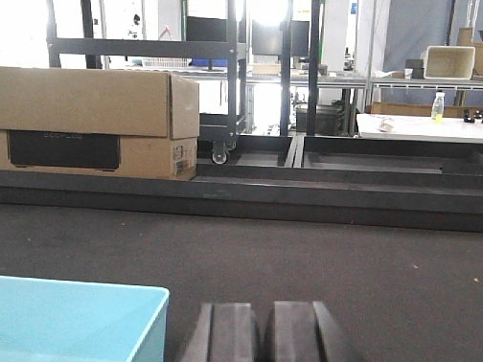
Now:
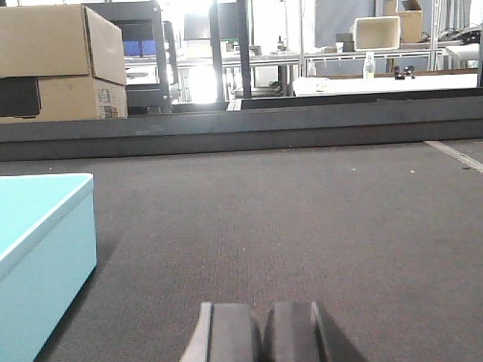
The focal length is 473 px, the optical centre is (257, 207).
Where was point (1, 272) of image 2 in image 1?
out of view
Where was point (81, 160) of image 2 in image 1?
[152, 215]
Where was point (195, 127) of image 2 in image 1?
[261, 196]
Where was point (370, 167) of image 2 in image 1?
[432, 265]
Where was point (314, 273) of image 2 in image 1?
out of view
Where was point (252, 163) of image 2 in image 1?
[313, 242]
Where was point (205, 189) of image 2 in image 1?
[266, 274]
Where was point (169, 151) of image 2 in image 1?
[233, 215]
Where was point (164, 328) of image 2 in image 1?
out of view
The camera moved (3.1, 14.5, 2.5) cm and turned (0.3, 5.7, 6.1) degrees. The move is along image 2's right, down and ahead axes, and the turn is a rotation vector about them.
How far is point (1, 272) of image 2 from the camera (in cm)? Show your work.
In image 1: out of view, so can't triangulate
Estimated depth ~ 31.6 cm
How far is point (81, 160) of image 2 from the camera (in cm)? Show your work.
In image 1: (152, 215)
Lens distortion: small
Corrected for the turn = (152, 215) rotated by (-0.3, -5.7, -6.1) degrees = (103, 232)
Shift in y = 232 - 160 = 72 px
Pixels from centre = 232 - 207 = 25 px
Depth = (focal length * move down - pixels from centre * move ahead) / shift = (473 * 14.5 - 25 * 2.5) / 72 = (6858.5 - 62.5) / 72 = 6796 / 72 = 94.4 cm
